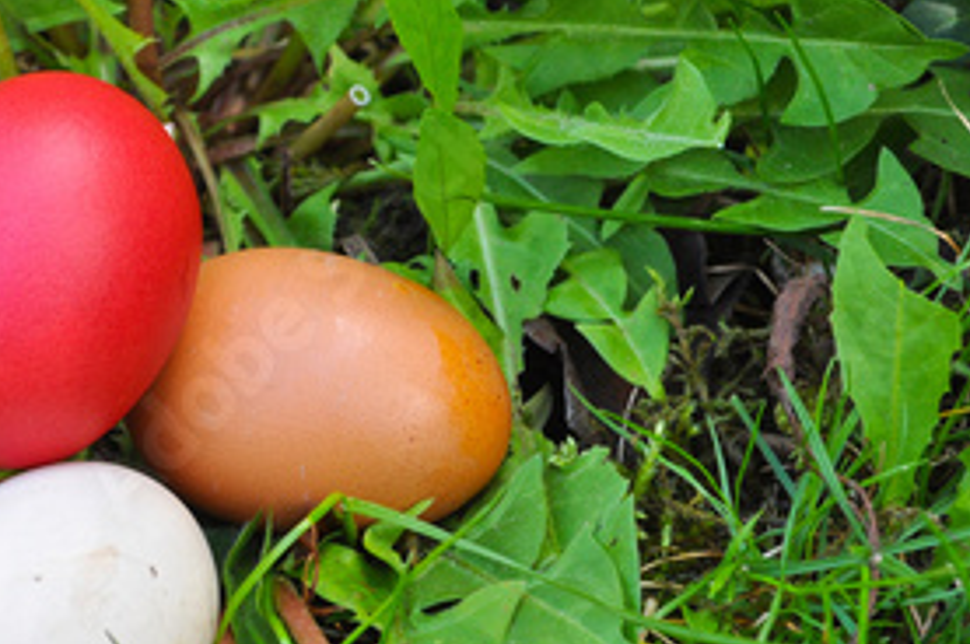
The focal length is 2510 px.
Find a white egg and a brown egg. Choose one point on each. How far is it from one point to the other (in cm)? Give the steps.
White egg: at (61, 624), depth ~ 33.6 cm
Brown egg: at (323, 393), depth ~ 36.6 cm
Offset in the image plane ~ 4.6 cm
Depth offset = 36.6 - 33.6 = 3.0 cm
Distance = sqrt(offset in the image plane**2 + depth offset**2) = sqrt(4.6**2 + 3.0**2) = 5.5 cm
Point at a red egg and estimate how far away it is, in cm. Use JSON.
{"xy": [36, 267], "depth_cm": 35.2}
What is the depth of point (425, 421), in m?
0.368
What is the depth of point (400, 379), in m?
0.369
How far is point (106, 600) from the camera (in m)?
0.339
